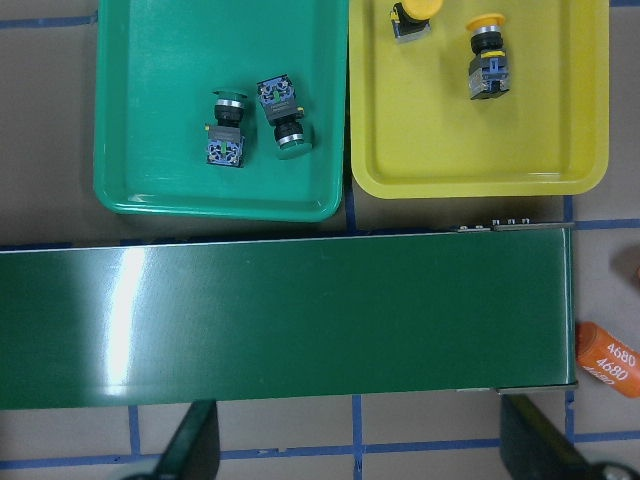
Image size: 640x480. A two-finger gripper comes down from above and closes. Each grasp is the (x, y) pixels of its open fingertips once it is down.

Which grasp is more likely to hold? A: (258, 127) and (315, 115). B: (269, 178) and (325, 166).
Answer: A

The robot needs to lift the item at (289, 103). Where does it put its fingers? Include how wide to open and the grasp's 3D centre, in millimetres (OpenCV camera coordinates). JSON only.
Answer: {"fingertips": [[260, 128], [314, 112]], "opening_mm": 59, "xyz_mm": [-36, -124, 484]}

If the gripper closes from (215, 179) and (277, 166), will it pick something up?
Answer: No

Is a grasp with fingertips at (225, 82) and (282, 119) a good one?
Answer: No

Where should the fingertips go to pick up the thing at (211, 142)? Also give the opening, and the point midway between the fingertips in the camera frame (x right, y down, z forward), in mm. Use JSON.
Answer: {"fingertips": [[200, 128], [255, 134]], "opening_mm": 58, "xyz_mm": [-98, -113, 484]}

